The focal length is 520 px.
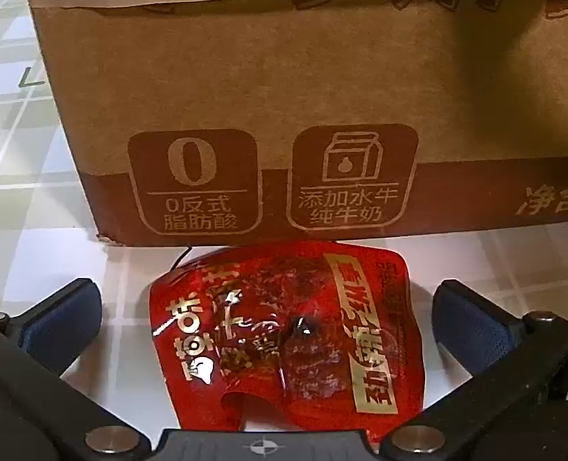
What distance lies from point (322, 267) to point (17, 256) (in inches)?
4.06

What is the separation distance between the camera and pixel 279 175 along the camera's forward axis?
14.2cm

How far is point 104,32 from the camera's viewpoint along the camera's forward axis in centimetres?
10.4

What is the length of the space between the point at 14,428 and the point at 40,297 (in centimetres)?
10.2

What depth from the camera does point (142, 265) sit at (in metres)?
0.163

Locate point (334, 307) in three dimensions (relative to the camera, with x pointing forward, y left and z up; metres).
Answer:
(0.143, -0.014, -0.021)

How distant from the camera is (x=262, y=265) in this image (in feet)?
0.493

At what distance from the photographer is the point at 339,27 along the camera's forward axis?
0.107 metres

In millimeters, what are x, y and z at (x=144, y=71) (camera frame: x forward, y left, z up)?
(112, 32, 36)

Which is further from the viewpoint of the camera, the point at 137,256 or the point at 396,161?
the point at 137,256

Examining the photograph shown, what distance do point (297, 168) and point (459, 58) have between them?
5.2cm

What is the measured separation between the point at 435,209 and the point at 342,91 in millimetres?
58

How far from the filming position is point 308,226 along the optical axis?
0.523 ft

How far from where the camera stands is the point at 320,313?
0.142 meters

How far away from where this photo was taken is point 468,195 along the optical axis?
0.509 ft

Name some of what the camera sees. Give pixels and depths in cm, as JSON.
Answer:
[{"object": "brown cardboard box", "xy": [343, 43], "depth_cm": 11.0}, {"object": "taped cardboard box", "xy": [343, 8], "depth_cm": 10.3}, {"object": "red snack packet", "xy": [284, 351], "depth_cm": 13.6}]

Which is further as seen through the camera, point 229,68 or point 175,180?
point 175,180

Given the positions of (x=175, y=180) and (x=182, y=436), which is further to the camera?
(x=175, y=180)
